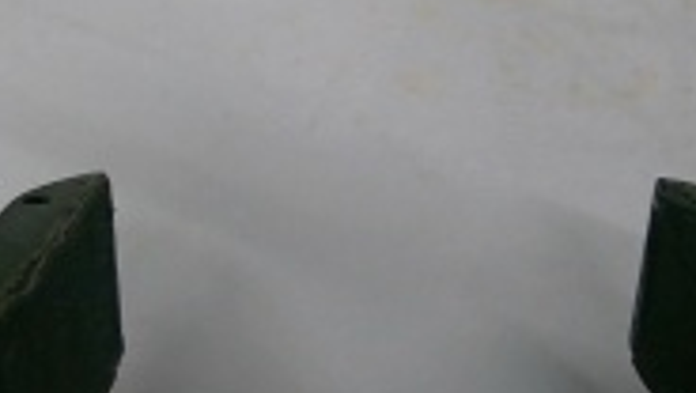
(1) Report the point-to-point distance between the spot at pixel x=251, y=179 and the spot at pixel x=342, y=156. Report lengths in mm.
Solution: 15 mm
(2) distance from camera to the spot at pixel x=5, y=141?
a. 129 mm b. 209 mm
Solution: a. 129 mm
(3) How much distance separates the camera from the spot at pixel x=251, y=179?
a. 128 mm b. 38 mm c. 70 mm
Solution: a. 128 mm
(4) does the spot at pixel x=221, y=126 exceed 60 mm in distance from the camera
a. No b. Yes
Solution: b. Yes
